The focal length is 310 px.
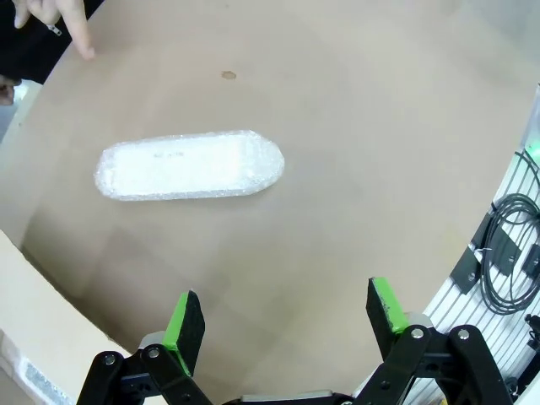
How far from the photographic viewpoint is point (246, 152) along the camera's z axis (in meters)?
0.248

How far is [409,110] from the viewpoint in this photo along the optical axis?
32.2cm

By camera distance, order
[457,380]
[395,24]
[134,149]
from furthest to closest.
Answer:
[395,24] → [134,149] → [457,380]

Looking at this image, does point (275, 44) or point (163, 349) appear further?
point (275, 44)

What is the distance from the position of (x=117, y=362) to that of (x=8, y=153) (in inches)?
17.36

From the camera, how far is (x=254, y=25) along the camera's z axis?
32.1 cm

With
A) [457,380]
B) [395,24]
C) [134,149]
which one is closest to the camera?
[457,380]

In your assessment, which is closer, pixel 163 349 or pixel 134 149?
pixel 163 349

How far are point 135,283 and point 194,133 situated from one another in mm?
191

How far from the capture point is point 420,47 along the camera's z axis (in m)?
0.317

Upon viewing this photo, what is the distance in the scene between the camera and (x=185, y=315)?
0.391ft

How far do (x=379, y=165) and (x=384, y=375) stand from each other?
28.3cm

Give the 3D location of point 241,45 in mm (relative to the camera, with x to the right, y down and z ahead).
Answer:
(-32, -186, 322)

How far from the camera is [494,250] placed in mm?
455

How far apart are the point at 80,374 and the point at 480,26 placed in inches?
26.29

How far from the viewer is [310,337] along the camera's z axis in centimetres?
33.6

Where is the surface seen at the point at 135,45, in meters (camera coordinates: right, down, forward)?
(-0.169, -0.203, 0.324)

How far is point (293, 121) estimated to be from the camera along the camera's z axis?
32.5cm

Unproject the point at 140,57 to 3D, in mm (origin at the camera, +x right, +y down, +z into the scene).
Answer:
(-159, -183, 325)

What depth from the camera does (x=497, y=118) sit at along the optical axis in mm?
319

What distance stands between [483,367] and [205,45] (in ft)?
1.238

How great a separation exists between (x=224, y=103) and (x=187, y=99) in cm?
4.3
